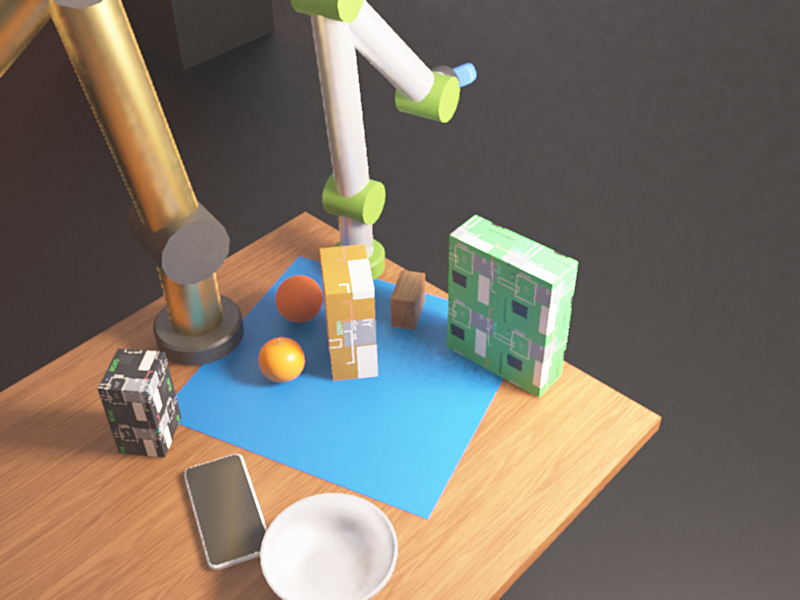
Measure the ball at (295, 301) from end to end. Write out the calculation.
Real size ≈ 7.0 cm
Opposite edges: (282, 315), (315, 282)
Size in pixels = √((315 − 282)² + (315 − 282)²) = 47 px
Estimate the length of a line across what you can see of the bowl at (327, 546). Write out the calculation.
Real size ≈ 15.7 cm
Opposite edges: (262, 546), (397, 546)
Size in pixels = 397 − 262 = 135 px
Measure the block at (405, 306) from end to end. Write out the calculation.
Real size ≈ 8.4 cm
Opposite edges: (403, 327), (411, 272)
Size in pixels = √((411 − 403)² + (327 − 272)²) = 56 px
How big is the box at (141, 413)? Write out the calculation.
Real size ≈ 14.7 cm
Opposite edges: (125, 349), (153, 456)
Size in pixels = √((153 − 125)² + (456 − 349)²) = 111 px
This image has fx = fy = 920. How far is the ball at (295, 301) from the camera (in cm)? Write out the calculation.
Depth = focal length × real size / size in pixels = 920 × 7.0 / 47 = 137.0 cm
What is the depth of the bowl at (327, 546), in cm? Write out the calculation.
Depth = focal length × real size / size in pixels = 920 × 15.7 / 135 = 107.0 cm
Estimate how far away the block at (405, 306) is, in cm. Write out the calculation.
Depth = focal length × real size / size in pixels = 920 × 8.4 / 56 = 138.0 cm
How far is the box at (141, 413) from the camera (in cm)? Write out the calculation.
Depth = focal length × real size / size in pixels = 920 × 14.7 / 111 = 121.8 cm
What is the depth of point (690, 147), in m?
2.93
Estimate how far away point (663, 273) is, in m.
2.46
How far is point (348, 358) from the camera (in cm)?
129.5
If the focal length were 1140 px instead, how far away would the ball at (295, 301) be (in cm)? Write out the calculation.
Depth = focal length × real size / size in pixels = 1140 × 7.0 / 47 = 169.8 cm
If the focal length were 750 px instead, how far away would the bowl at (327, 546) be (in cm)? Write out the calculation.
Depth = focal length × real size / size in pixels = 750 × 15.7 / 135 = 87.2 cm
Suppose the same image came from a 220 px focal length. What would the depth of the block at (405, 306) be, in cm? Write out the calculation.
Depth = focal length × real size / size in pixels = 220 × 8.4 / 56 = 33.0 cm
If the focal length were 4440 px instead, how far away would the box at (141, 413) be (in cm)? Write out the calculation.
Depth = focal length × real size / size in pixels = 4440 × 14.7 / 111 = 588.0 cm
